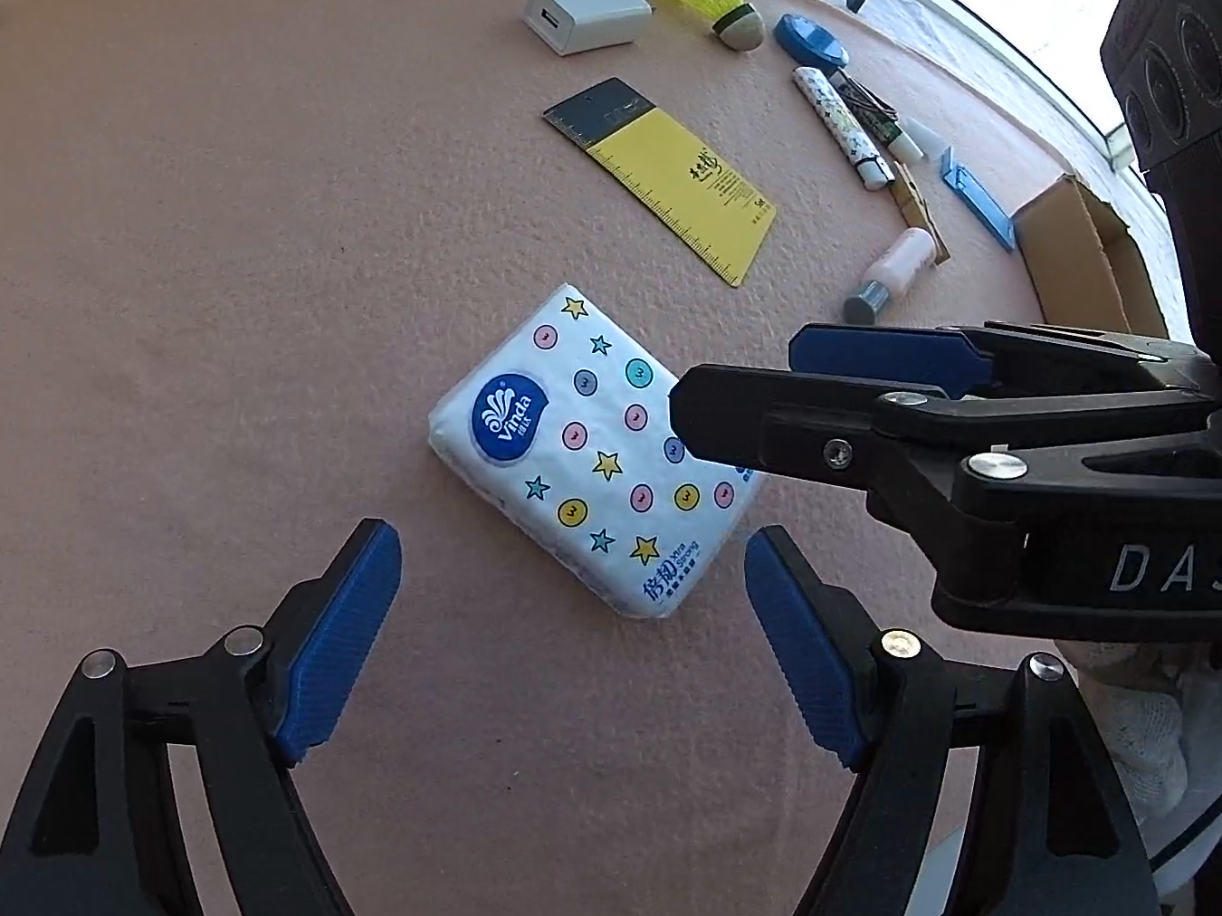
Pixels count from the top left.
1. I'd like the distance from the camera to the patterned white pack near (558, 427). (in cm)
13 cm from the camera.
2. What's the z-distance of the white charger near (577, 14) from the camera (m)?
It's about 0.20 m away.
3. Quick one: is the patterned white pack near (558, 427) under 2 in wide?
Nope.
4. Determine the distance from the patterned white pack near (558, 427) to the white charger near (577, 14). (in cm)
About 18 cm apart.
